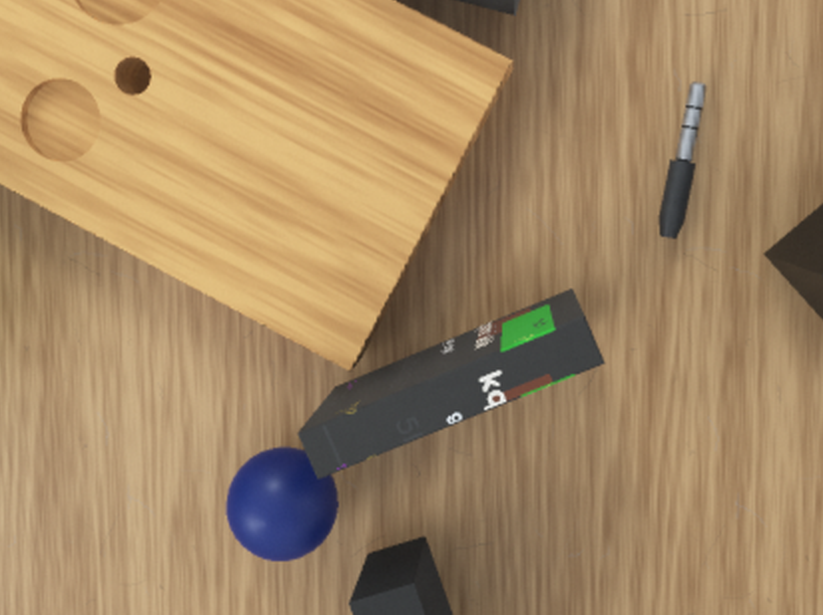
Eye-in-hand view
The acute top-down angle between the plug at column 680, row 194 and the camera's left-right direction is 80°.
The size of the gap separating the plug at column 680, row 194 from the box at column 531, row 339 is 39 mm.
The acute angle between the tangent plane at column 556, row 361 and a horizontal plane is 0°.
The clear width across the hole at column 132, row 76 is 14 mm.
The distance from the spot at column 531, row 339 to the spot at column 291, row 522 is 117 mm.
